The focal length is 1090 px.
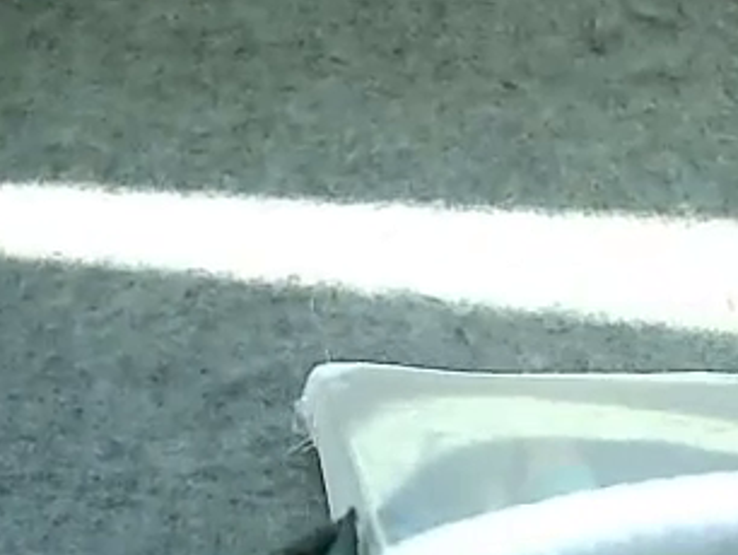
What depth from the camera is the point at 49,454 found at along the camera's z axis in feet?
1.006

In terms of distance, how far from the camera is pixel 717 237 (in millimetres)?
342

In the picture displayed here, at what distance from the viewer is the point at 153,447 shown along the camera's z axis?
1.012 feet

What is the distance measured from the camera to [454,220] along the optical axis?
1.121 ft

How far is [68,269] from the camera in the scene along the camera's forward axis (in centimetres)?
33.0

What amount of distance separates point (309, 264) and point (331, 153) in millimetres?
39

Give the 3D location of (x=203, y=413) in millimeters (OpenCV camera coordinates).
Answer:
(-48, 39, 313)

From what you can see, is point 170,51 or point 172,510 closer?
point 172,510

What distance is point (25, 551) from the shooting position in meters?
0.295

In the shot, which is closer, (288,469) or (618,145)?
(288,469)

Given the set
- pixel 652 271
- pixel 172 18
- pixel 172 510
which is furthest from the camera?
pixel 172 18

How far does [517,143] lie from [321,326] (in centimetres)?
8.9

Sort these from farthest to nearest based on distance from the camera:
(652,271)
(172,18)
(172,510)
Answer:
(172,18)
(652,271)
(172,510)

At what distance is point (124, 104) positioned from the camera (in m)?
0.354

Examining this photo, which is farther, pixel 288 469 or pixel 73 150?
pixel 73 150

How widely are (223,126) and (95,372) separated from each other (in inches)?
3.51

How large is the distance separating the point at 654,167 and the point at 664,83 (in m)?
0.032

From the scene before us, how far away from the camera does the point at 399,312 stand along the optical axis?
0.328 m

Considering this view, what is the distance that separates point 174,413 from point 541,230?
0.126 meters

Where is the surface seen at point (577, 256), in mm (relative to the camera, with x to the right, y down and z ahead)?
(65, -6, 338)

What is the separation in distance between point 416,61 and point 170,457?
0.152m

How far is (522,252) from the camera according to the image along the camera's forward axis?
33.8 centimetres

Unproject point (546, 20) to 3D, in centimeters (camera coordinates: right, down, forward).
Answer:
(5.9, -8.5, 37.4)
